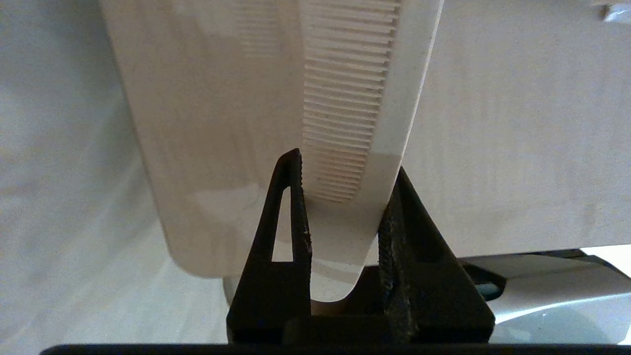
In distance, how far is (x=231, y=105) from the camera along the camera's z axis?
0.141 meters

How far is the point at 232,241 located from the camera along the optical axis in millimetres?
170

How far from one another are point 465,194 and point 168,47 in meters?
0.154

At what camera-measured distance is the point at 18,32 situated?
4.83 inches

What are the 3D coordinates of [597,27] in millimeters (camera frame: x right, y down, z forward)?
(117, -63, 130)

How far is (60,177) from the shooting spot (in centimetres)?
14.3

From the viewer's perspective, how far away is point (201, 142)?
14.8 centimetres

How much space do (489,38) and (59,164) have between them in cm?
19.6

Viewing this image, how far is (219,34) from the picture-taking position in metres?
0.130

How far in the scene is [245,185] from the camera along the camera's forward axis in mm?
157

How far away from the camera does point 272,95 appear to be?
140 mm

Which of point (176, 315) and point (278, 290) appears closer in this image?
point (278, 290)

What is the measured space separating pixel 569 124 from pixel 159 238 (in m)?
0.251

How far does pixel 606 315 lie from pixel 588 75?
618 mm

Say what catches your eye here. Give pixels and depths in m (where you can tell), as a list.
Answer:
- flat white panel (206, 124): 0.144 m
- white ribbed plastic handle (344, 88)

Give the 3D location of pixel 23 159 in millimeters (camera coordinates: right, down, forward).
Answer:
(-118, -8, 126)

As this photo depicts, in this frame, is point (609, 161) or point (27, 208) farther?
point (609, 161)

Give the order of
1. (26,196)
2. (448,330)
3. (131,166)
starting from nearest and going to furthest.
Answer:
(448,330)
(26,196)
(131,166)
